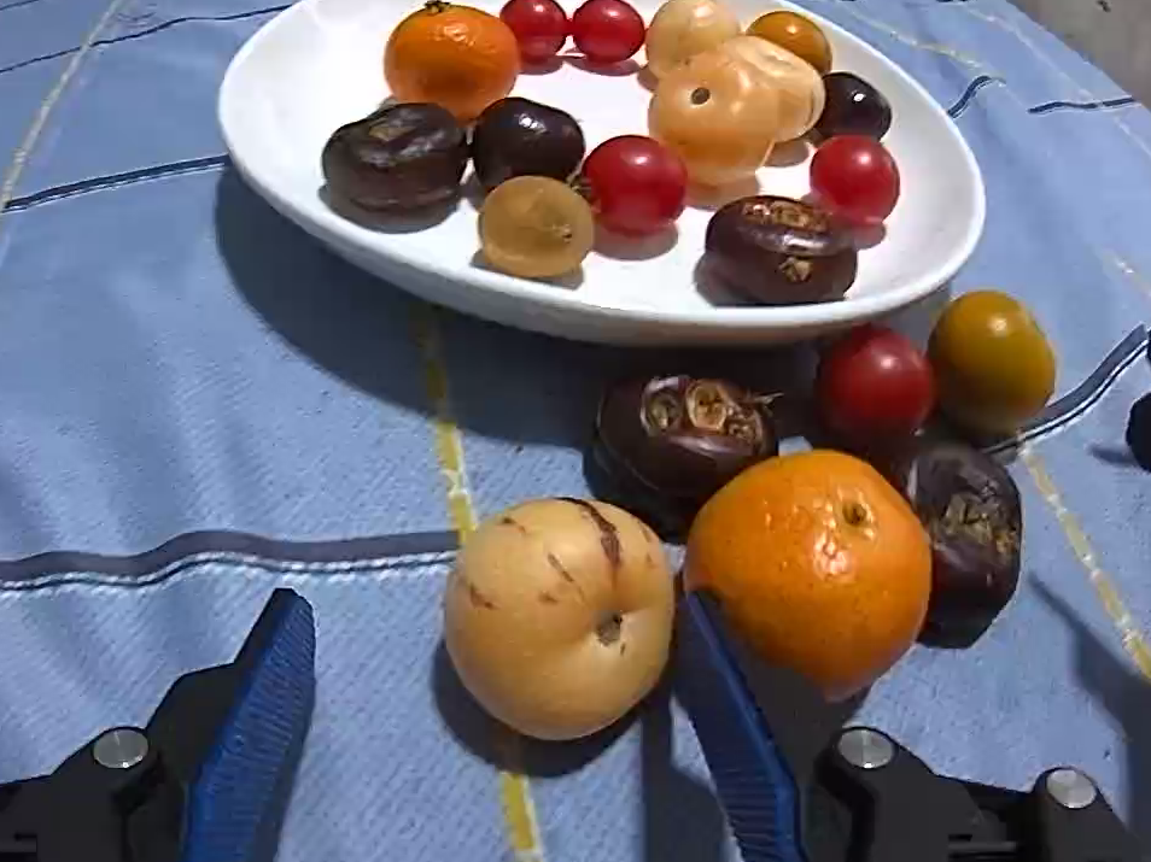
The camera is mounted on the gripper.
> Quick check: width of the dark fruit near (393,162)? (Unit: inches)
About 1.6 inches.
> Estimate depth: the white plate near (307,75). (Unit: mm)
About 239 millimetres.
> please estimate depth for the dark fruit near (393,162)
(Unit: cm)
About 18.8 centimetres.
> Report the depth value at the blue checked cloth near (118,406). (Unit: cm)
About 17.1 centimetres.
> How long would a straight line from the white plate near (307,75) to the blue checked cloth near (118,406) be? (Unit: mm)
About 141 millimetres.
